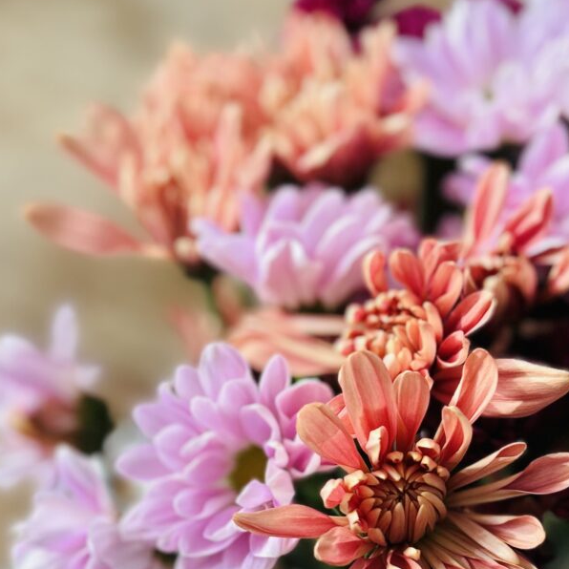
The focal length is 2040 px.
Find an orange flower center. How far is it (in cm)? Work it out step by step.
Location: (395, 496)
Edges: (347, 520), (448, 472)
Size in pixels = √((448 - 347)² + (520 - 472)²) = 112 px
Actual size ≈ 2.5 cm
Distance from the camera = focal length · actual size / size in pixels = 2040 · 2.5 / 112 = 45.5 cm
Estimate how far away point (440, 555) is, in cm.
46.3
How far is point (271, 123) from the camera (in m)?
0.533
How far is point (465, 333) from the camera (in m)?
0.466
